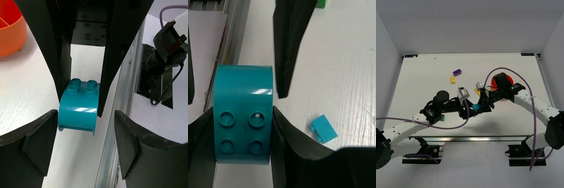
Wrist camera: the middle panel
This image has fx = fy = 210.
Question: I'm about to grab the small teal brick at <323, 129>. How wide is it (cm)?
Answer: About 2.2 centimeters

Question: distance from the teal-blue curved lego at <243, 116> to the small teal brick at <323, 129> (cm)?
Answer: About 18.3 centimeters

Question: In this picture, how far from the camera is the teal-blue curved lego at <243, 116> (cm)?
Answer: About 11.4 centimeters

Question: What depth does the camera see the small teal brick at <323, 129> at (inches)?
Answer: About 10.5 inches

